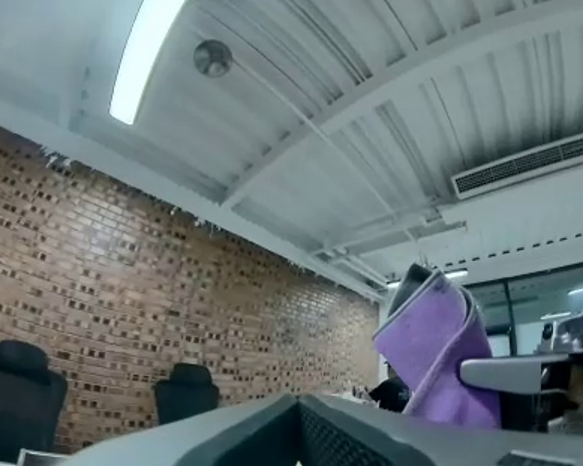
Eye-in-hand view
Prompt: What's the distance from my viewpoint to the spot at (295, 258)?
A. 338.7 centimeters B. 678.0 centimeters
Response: A.

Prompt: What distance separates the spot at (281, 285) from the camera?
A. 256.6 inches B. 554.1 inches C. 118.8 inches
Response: C.

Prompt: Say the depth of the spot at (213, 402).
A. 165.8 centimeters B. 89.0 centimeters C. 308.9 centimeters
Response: A.

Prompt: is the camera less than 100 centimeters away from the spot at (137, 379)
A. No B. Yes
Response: A.

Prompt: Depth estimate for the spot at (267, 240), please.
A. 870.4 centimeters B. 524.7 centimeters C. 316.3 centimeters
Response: C.

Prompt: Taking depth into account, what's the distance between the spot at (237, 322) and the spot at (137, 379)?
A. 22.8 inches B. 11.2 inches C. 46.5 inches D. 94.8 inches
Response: C.

